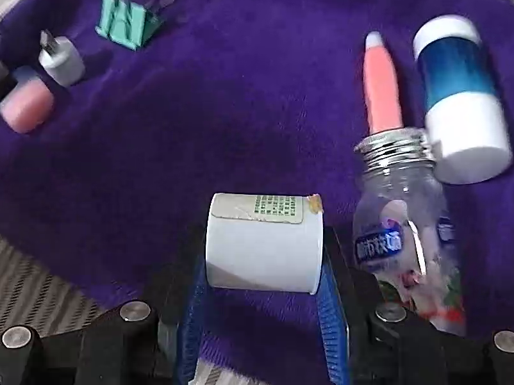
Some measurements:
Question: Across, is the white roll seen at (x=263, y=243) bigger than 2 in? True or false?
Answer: False.

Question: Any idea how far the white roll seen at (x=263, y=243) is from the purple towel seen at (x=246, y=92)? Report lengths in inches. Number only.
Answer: 4.5

